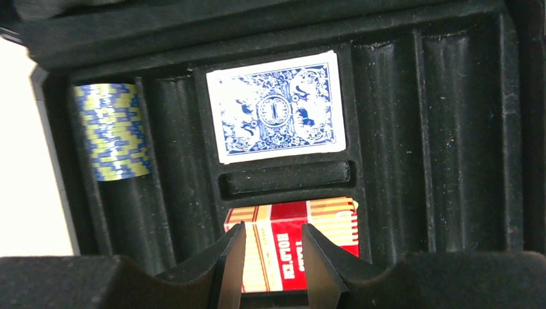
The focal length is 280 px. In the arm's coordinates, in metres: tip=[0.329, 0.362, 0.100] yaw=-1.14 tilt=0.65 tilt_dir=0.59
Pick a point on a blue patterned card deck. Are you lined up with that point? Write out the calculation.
Blue patterned card deck: pixel (275, 99)
Going straight down, the gripper lands at: (284, 197)
Offset right in the image ≈ -0.005 m
Offset up in the image ≈ 0.071 m
Image right, in the arm's axes = (cos(yaw), sin(yaw)) = (cos(-1.14), sin(-1.14)) = (0.418, -0.909)
Image up, in the arm's axes = (-sin(yaw), cos(yaw)) = (0.909, 0.418)
Move = offset right · image right + offset up · image up = -0.005 · (0.418, -0.909) + 0.071 · (0.909, 0.418) = (0.062, 0.034) m
New position = tip + move = (0.329, 0.362) + (0.062, 0.034) = (0.391, 0.396) m
Distance to move = √(0.062² + 0.034²) = 0.071 m
Lined up (within 0.02 m)? 0.071 ≥ 0.02, so no
